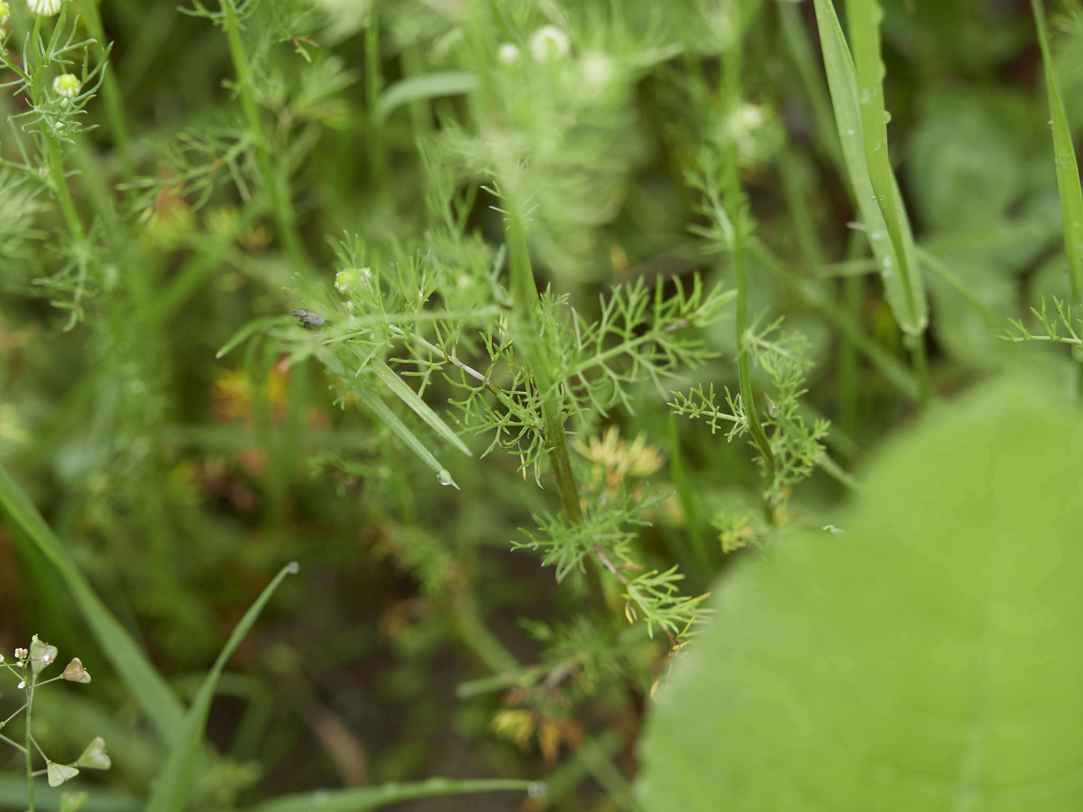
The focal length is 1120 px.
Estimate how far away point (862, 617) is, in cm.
17.6
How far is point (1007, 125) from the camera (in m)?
0.421
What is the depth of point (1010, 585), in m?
0.169
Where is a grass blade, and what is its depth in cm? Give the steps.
Location: (840, 323)
Endpoints: (753, 242), (919, 394)
Span in the image = √((919 − 753)² + (394 − 242)²) = 225 px
Actual span ≈ 6.6 cm
Distance from the camera = focal length × actual span ÷ span in the image = 1120 × 6.6 ÷ 225 = 32.9 cm
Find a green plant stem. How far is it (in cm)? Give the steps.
Location: (736, 261)
Endpoints: (736, 10), (767, 490)
Span in the image = √((767 − 736)² + (490 − 10)²) = 481 px
Actual span ≈ 10.3 cm
Distance from the camera = focal length × actual span ÷ span in the image = 1120 × 10.3 ÷ 481 = 24.0 cm
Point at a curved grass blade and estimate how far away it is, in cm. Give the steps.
Location: (416, 404)
Endpoints: (370, 361), (470, 456)
Span in the image = √((470 − 370)² + (456 − 361)²) = 138 px
Actual span ≈ 2.9 cm
Distance from the camera = focal length × actual span ÷ span in the image = 1120 × 2.9 ÷ 138 = 23.5 cm
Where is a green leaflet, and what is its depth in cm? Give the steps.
Location: (425, 88)
Endpoints: (380, 100), (477, 77)
Span in the image = √((477 − 380)² + (100 − 77)²) = 100 px
Actual span ≈ 2.8 cm
Distance from the camera = focal length × actual span ÷ span in the image = 1120 × 2.8 ÷ 100 = 31.4 cm
